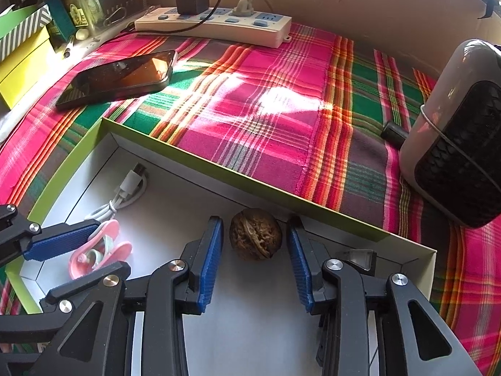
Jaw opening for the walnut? 2.7 centimetres
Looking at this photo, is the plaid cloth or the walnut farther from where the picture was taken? The plaid cloth
